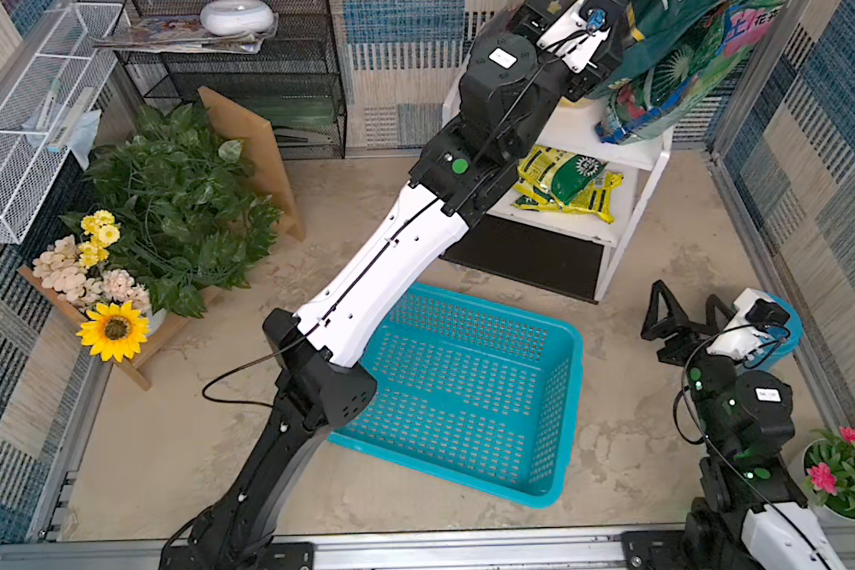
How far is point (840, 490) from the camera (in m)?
0.699
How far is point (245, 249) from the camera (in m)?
0.913
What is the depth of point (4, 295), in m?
0.796
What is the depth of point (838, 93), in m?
0.917
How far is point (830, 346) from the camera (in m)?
0.952
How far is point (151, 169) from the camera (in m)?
0.853
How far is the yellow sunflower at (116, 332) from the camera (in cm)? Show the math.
Physical span ≈ 7.3 cm
Edges: (95, 311), (138, 353)
Span in the image = √((138 − 95)² + (353 − 311)²) = 60 px
Focal length ≈ 580 px
Distance = focal length × physical span / span in the image = 580 × 7.3 / 60 = 70.6 cm
